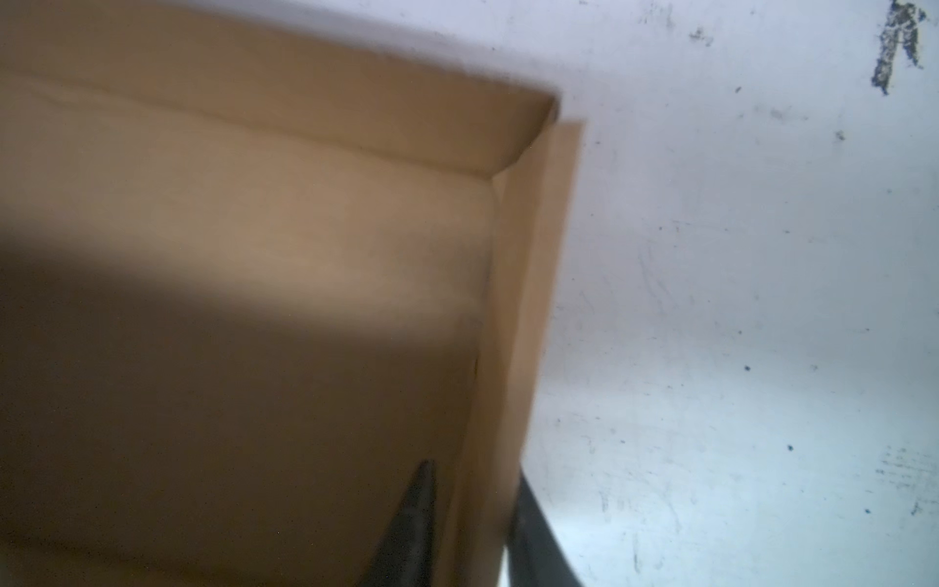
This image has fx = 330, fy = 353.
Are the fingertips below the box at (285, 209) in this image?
Yes.
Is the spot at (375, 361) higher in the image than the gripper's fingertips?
Yes.
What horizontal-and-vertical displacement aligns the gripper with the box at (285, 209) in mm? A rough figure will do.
Left: 74 millimetres, up: 56 millimetres.
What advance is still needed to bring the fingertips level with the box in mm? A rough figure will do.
Approximately 69 millimetres.
